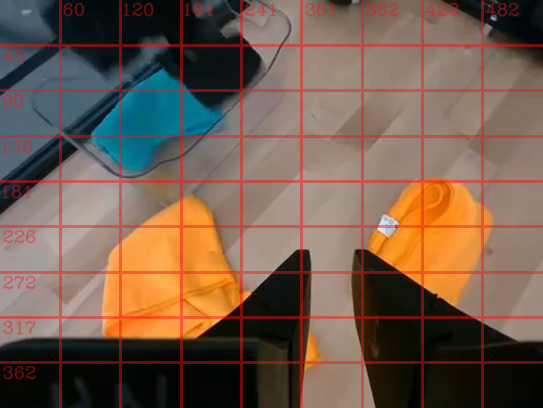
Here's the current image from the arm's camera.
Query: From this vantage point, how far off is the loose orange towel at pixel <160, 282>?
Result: I'd say 15.1 inches.
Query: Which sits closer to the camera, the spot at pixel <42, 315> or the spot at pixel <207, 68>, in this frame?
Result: That's the spot at pixel <207, 68>.
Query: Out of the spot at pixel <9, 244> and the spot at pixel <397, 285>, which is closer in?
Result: The nearer one is the spot at pixel <397, 285>.
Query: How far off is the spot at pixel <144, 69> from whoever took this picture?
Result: Looks like 20.2 inches.
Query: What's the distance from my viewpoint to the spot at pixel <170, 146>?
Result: I'd estimate 18.8 inches.
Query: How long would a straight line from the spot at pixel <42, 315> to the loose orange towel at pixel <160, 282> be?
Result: My estimate is 5.6 inches.
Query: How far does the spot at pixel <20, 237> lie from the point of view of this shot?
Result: Estimated at 17.6 inches.
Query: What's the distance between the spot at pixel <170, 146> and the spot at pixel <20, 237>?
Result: 7.9 inches
